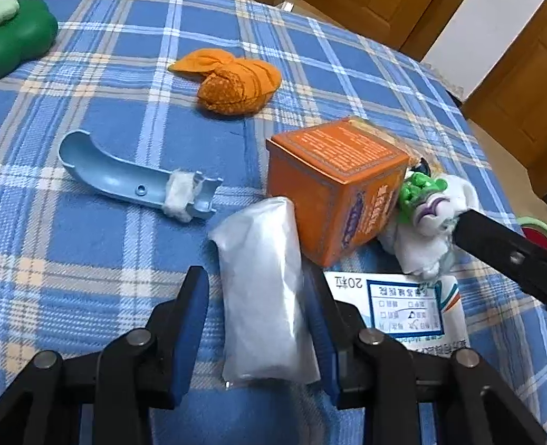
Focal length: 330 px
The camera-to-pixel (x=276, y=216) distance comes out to 11.9 cm.
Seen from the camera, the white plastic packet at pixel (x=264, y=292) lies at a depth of 10.9 cm.
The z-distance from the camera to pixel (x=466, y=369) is 6.4 cm.
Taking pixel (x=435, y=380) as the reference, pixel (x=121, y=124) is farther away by 8.9 cm.
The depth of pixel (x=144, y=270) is 12.7 cm.
